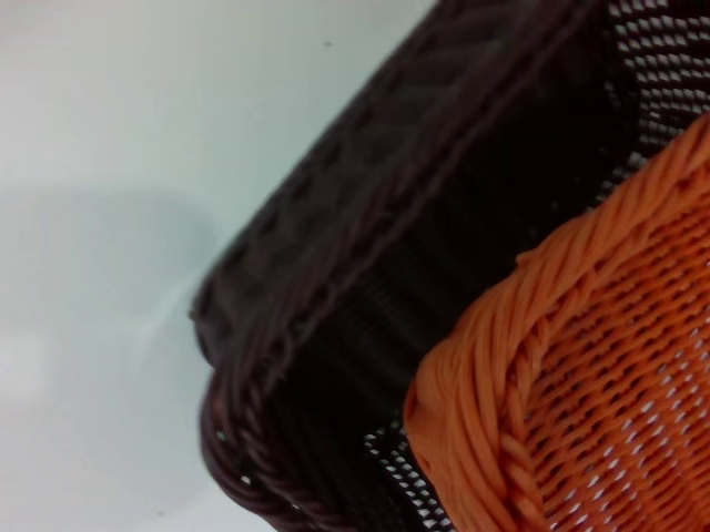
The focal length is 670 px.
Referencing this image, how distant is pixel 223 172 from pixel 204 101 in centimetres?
2.9

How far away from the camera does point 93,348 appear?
26.6 centimetres

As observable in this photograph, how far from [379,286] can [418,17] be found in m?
0.124

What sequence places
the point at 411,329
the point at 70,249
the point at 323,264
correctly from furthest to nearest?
the point at 411,329, the point at 70,249, the point at 323,264

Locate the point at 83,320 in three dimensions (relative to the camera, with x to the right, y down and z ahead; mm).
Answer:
(-107, 21, 261)

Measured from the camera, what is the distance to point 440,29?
0.897 feet

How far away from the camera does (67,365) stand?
263 millimetres

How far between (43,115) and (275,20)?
9.3 centimetres

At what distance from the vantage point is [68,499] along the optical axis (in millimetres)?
282

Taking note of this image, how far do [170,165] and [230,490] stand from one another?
0.126m

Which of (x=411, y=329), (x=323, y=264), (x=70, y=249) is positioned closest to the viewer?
(x=323, y=264)

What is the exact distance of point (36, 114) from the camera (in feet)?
0.749

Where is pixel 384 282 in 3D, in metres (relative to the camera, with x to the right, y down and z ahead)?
(0.011, 0.007, 0.328)

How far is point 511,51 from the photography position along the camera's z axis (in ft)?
0.698

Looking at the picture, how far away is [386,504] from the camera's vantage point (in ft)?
0.986

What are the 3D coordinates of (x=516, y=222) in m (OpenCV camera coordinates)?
(0.081, -0.024, 0.355)

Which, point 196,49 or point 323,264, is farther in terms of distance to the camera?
point 196,49

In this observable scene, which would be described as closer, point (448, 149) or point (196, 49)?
point (448, 149)

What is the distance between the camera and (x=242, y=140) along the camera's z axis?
27.2cm

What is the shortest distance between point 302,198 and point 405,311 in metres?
0.102

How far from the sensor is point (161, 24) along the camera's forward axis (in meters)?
0.241

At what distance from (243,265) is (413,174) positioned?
90 mm

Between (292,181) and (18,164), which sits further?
(292,181)
